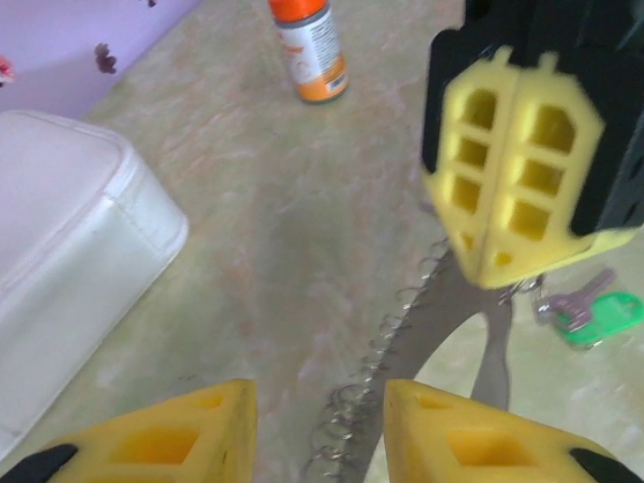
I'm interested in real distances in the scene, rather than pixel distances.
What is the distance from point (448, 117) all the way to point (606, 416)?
20.1 centimetres

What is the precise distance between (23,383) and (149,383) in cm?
8.1

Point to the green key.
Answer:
(602, 314)

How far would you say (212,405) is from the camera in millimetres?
78

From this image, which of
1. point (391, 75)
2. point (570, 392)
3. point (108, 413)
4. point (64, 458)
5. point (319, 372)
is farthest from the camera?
point (391, 75)

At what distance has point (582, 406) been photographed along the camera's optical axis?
23.9 centimetres

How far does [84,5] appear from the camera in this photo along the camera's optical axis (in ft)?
1.899

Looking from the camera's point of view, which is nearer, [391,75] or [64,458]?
[64,458]

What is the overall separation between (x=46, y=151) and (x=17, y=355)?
162 mm

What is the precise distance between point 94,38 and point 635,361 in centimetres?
68.5

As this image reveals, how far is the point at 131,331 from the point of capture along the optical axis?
345mm

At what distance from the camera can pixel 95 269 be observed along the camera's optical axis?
317 mm

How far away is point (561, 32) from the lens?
89 millimetres

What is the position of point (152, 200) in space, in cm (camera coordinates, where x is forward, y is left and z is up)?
(34.4, 13.0, 3.1)

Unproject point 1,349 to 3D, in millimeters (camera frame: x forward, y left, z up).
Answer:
(280, 201, -68)

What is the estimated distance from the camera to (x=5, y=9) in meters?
0.504

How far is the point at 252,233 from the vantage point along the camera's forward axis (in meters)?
0.374

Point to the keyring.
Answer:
(423, 341)

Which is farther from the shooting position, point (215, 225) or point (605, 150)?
point (215, 225)
